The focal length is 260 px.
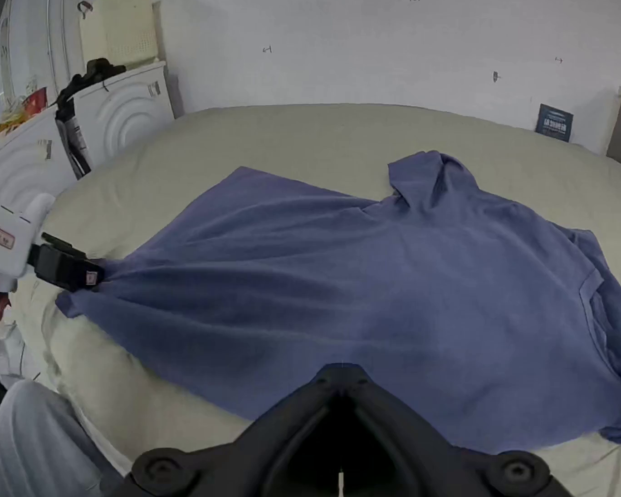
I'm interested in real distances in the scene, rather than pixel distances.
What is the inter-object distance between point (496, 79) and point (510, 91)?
7.6 cm

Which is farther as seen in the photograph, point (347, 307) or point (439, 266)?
point (439, 266)

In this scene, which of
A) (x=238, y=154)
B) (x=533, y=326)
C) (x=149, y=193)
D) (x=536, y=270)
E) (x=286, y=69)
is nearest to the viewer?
(x=533, y=326)

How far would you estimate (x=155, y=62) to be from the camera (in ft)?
3.402

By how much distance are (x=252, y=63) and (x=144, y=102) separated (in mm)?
584

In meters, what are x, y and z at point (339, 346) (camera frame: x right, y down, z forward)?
(0.019, 0.069, 0.172)

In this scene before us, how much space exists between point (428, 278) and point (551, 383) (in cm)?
15.1

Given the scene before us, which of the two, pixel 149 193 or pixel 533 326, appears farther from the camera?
pixel 149 193

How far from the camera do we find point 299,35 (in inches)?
34.30

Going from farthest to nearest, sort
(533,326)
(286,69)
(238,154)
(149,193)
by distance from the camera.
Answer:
1. (286,69)
2. (238,154)
3. (149,193)
4. (533,326)

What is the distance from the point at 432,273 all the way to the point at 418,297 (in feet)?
0.104

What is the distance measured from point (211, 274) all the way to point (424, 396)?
18.9 centimetres

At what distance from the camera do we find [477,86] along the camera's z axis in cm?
73.7

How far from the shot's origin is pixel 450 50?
2.284 ft

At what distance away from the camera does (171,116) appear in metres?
1.209

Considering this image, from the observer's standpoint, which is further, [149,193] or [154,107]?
[154,107]

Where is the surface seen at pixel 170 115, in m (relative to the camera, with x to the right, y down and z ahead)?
(-0.805, -0.732, 1.201)

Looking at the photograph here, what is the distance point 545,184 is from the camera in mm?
339

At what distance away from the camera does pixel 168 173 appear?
51.6 centimetres

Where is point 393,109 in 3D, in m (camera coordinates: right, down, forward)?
(0.289, -0.511, 0.821)

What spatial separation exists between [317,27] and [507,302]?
3.865ft

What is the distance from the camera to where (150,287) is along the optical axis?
0.208 m

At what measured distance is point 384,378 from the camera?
0.507 ft
